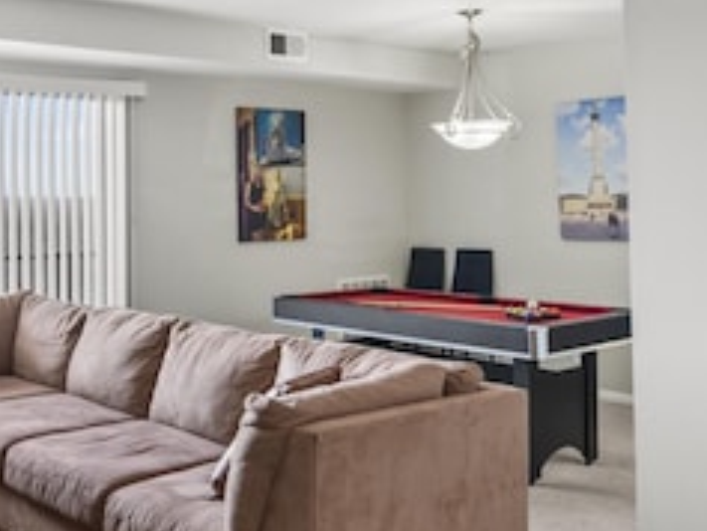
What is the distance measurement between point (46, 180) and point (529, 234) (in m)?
3.45

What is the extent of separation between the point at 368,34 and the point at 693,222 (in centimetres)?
335

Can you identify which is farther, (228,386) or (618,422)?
(618,422)

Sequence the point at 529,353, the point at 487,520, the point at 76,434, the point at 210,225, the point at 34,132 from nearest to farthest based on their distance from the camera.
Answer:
the point at 487,520 → the point at 76,434 → the point at 529,353 → the point at 34,132 → the point at 210,225

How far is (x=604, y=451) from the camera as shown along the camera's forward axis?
5411 millimetres

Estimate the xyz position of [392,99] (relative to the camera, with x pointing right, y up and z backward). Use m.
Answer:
(0.27, 1.33, -7.70)

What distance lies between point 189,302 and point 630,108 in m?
3.55

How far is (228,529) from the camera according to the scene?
2445 millimetres

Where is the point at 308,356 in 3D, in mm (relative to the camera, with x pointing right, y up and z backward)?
(-172, -317, -3377)

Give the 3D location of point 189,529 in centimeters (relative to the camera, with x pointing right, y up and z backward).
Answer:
(-45, -71, -255)

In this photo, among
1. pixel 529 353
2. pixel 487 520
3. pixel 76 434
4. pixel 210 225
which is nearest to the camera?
pixel 487 520

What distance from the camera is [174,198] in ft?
20.3

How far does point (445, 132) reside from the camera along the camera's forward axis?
5.50 metres

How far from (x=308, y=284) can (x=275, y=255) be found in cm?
39

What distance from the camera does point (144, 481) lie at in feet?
9.60

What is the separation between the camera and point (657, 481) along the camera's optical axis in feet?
11.6

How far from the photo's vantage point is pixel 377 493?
8.12 feet

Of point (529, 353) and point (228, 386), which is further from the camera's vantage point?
point (529, 353)

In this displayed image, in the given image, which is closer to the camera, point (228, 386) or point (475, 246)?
point (228, 386)

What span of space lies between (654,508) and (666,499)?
0.06 m

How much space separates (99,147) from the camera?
5763mm

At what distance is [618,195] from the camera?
654 cm

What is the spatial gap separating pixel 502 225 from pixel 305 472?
511 cm
